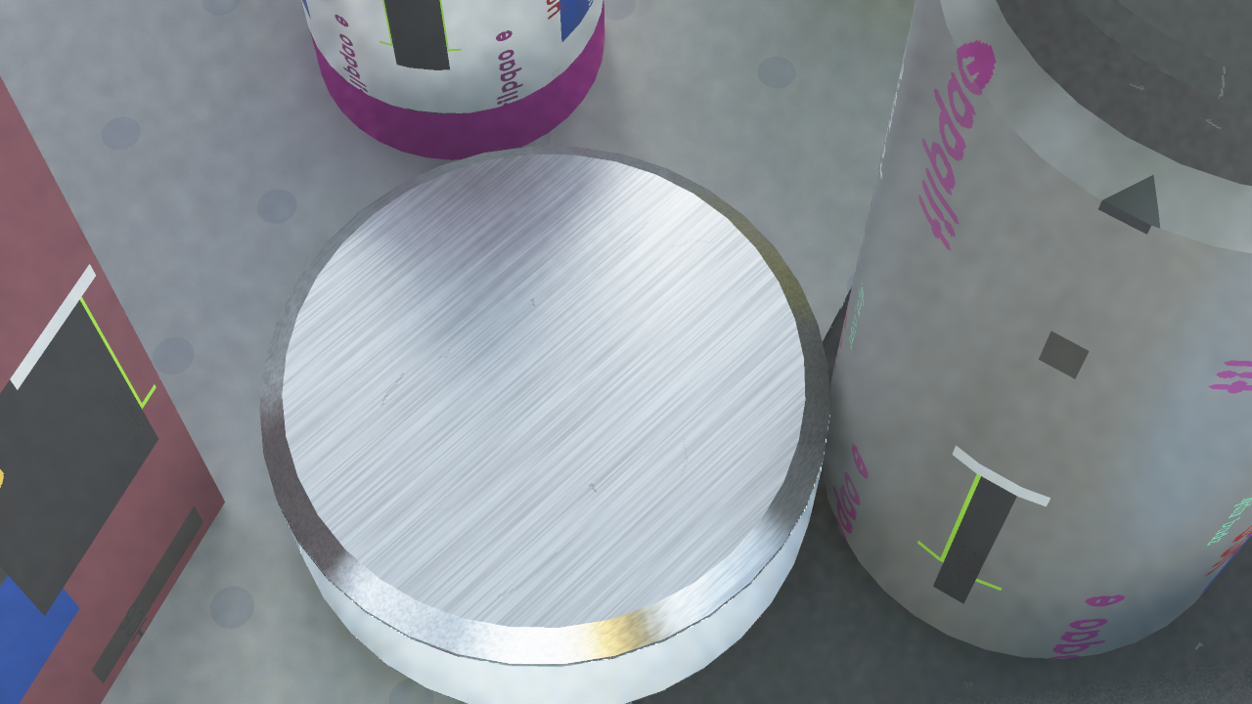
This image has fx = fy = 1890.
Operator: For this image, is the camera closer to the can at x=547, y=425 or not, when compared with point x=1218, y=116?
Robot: No
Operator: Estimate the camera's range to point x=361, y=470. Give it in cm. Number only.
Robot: 27.2
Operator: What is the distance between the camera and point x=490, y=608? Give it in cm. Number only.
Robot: 26.3
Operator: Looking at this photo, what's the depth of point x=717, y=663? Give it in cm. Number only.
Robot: 29.7
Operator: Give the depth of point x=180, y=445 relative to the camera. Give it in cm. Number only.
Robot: 28.1
